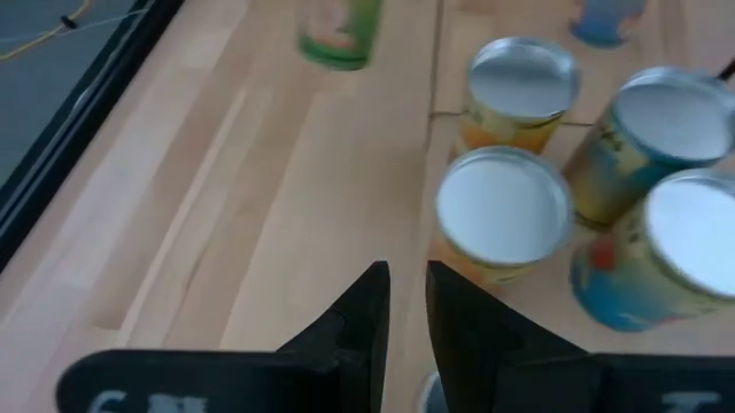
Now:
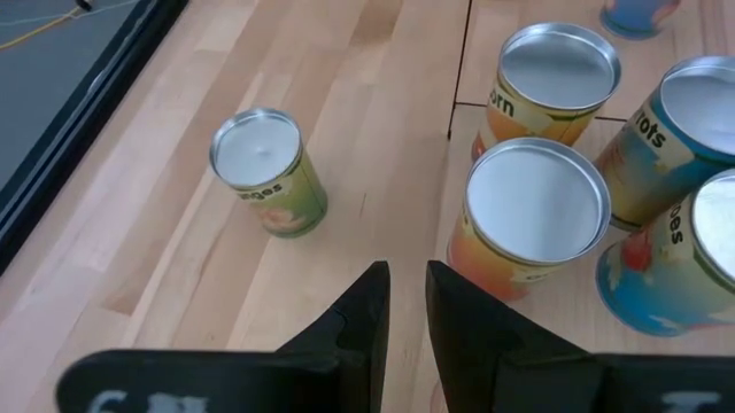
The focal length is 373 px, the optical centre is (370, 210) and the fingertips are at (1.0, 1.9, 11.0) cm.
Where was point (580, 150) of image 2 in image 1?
[546, 156]
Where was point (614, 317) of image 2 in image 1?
[588, 316]
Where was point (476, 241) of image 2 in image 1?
[446, 247]
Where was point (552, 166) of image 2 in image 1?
[518, 173]
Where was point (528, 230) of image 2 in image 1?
[497, 234]
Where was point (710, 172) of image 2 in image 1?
[662, 175]
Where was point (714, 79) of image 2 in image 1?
[667, 87]
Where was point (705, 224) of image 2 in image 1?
[660, 223]
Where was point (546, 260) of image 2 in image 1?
[514, 263]
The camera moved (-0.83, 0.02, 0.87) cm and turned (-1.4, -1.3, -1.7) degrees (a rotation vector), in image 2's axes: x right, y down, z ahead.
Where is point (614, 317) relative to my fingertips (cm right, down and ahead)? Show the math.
In image 1: (588, 316)
Lens distortion: small, but there's too little parallax to triangulate reliably
Depth ≈ 24.5 cm
Right of the camera ≈ 16.3 cm
Down from the camera ≈ 7.1 cm
Offset = (right, down, depth) − fingertips = (16.3, 7.1, 24.5) − (1.0, 1.9, 11.0) = (15.3, 5.2, 13.5) cm
Would closing now pinch that exact spot? no
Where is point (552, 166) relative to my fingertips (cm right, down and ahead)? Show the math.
In image 1: (518, 173)
Lens distortion: small
Corrected for the turn = (518, 173) rotated by (1.4, 1.3, 1.7) degrees = (529, 168)
Shift in x = 529 − 552 = -23 px
Pixels from centre = 529 − 370 = 159 px
Depth = (focal length × move right − pixels from centre × move ahead) / shift = (373 × (-0.83) − 159 × 0.87) / (-23) = (-309.59 − 138.33) / (-23) = -447.92 / (-23) = 19.5 cm
Right of the camera = (x − centre x) × depth / focal length = (552 − 370) × 19.5 / 373 = 9.5 cm
Down from the camera = (y − centre y) × depth / focal length = (166 − 210) × 19.5 / 373 = -2.3 cm
Offset = (right, down, depth) − fingertips = (9.5, -2.3, 19.5) − (1.0, 1.9, 11.0) = (8.5, -4.2, 8.5) cm
Would closing now pinch that exact spot? no
